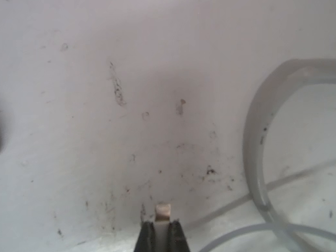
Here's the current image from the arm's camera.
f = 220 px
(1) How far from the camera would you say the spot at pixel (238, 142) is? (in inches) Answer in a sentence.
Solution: The z-distance from the camera to the spot at pixel (238, 142) is 4 inches.
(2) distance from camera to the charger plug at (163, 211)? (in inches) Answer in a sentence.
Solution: The camera is separated from the charger plug at (163, 211) by 4 inches.
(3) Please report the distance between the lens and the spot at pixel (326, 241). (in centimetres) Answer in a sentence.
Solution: The z-distance from the camera to the spot at pixel (326, 241) is 12 centimetres.
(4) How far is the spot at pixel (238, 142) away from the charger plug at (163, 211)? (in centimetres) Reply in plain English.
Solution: Straight-line distance, the spot at pixel (238, 142) to the charger plug at (163, 211): 5 centimetres.
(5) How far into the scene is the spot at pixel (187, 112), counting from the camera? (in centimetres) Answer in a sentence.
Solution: In camera coordinates, the spot at pixel (187, 112) has a depth of 11 centimetres.
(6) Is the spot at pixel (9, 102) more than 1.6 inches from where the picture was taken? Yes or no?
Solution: yes
